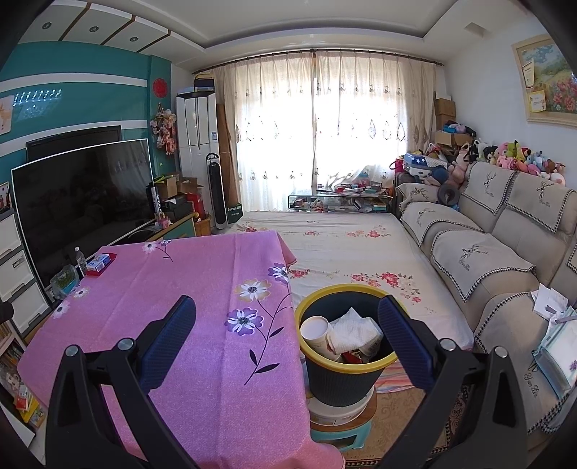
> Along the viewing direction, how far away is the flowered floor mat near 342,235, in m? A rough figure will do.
Roughly 2.0 m.
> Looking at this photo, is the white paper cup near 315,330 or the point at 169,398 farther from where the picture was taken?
The white paper cup near 315,330.
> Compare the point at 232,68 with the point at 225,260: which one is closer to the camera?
The point at 225,260.
